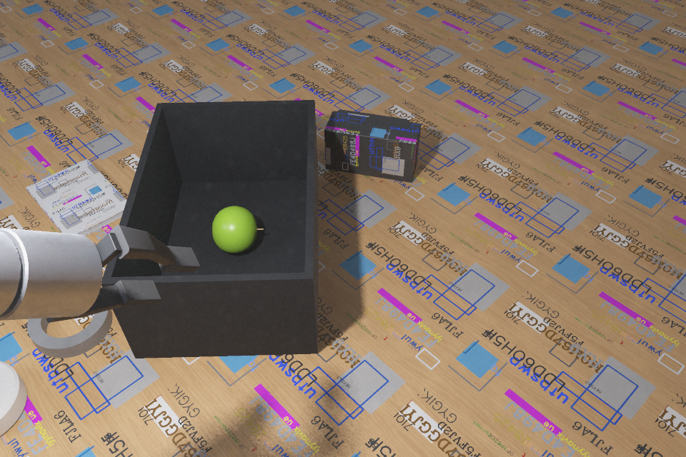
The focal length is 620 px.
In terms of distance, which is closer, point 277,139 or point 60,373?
point 60,373

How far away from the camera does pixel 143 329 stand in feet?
2.715

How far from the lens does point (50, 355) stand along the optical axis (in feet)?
2.884

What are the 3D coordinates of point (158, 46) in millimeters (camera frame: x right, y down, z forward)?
(-438, -433, 1469)

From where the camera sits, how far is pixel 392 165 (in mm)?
1112

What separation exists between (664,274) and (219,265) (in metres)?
0.708

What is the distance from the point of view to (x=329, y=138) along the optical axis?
3.622 ft

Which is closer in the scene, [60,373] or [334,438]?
[334,438]

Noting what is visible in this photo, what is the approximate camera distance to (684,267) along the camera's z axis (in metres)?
0.988

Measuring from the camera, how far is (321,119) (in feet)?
4.154

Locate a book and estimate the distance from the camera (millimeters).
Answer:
(78, 199), 1089 millimeters

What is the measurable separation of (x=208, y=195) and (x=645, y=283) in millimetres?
744

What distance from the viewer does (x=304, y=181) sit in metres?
1.132

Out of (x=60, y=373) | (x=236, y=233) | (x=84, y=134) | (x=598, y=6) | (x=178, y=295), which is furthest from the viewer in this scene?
(x=598, y=6)

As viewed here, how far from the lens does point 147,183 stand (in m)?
0.921

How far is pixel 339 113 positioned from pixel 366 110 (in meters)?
0.174

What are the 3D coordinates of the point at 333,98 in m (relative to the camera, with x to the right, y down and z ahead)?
(-0.021, -0.277, 1.317)

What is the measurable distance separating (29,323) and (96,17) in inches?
38.29
